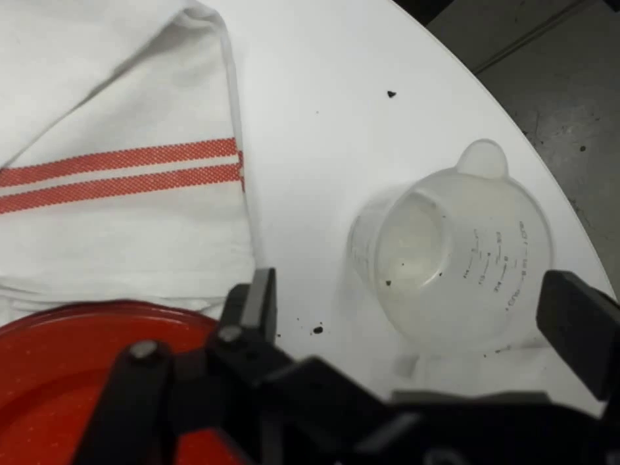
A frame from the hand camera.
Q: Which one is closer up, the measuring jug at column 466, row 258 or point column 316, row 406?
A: Point column 316, row 406.
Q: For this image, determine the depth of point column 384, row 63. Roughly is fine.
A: Approximately 28 centimetres.
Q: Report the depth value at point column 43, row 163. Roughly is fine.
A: Approximately 26 centimetres.
